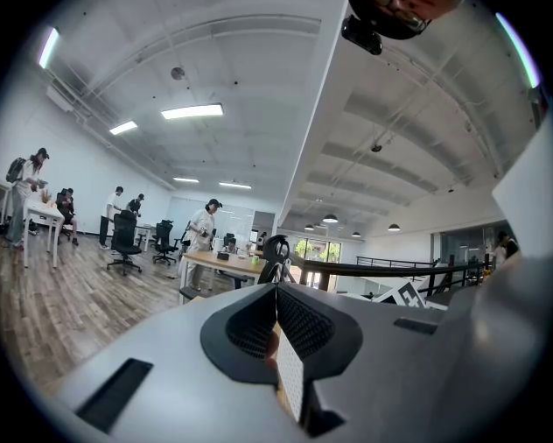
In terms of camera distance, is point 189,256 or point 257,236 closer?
point 189,256

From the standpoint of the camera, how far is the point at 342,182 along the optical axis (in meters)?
4.58

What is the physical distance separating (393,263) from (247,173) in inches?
307.89

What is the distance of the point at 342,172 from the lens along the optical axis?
4029 millimetres

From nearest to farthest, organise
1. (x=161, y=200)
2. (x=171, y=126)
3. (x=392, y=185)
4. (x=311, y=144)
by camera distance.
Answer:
(x=311, y=144)
(x=171, y=126)
(x=392, y=185)
(x=161, y=200)

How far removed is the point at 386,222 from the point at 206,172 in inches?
351.00

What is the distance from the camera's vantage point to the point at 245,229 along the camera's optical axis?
5351 mm

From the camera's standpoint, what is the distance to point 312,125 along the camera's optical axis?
1.01 meters

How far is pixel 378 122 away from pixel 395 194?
4267mm

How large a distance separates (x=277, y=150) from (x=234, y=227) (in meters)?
3.42

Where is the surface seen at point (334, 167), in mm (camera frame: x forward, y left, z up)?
(3894, -1876, 1735)

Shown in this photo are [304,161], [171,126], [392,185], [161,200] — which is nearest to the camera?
[304,161]

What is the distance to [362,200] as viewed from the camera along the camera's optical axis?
5.41 metres

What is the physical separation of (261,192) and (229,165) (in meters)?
1.74

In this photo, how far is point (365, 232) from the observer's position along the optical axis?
6.01 meters

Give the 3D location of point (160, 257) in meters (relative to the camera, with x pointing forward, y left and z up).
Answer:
(2.821, 3.110, -0.987)

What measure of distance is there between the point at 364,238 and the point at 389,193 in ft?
8.68

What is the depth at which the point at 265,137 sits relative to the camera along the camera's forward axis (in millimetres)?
3152

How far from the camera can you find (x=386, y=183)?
395.3cm

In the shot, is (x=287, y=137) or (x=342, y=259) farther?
(x=342, y=259)

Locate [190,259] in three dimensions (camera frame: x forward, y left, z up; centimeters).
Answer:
(139.3, 103.1, -46.0)

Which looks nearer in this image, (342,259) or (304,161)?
(304,161)

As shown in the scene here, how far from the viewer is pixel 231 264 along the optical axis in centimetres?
148.3
